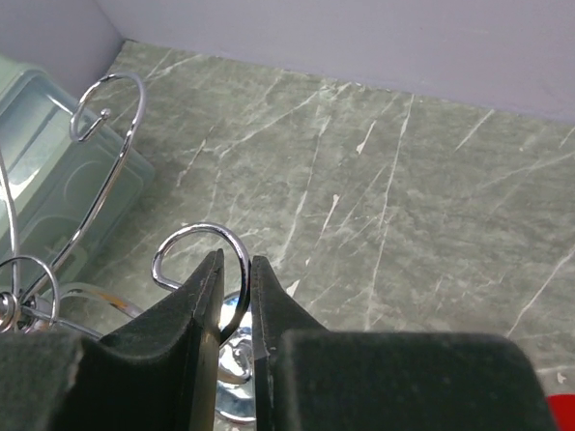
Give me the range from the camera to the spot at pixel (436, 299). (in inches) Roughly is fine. About 17 in.
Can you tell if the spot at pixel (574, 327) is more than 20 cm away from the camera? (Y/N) Y.
